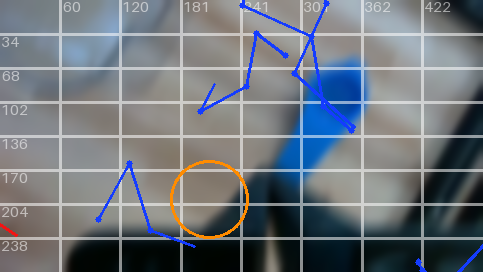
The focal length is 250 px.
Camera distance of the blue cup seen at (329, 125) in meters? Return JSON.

{"answer_m": 0.223}

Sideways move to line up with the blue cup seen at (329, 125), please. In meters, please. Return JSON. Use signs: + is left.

{"left_m": -0.065}

